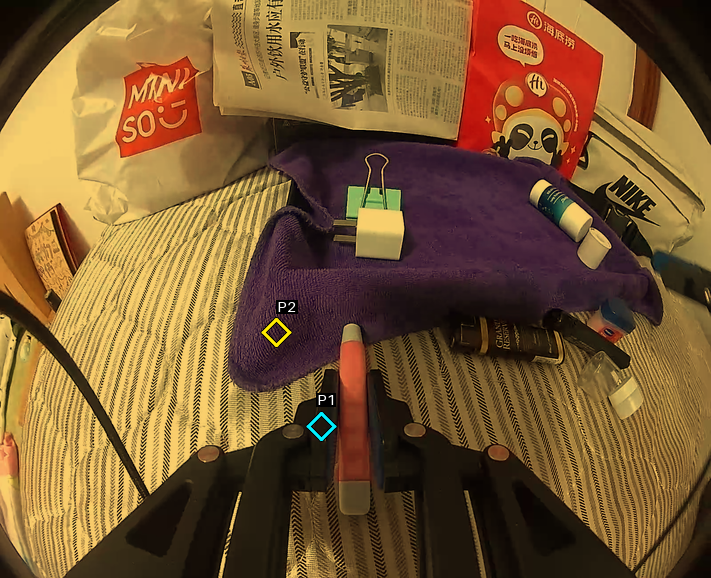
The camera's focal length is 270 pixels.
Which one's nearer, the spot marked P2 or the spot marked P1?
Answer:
The spot marked P1
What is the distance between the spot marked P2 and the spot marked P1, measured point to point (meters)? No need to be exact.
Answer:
0.05m
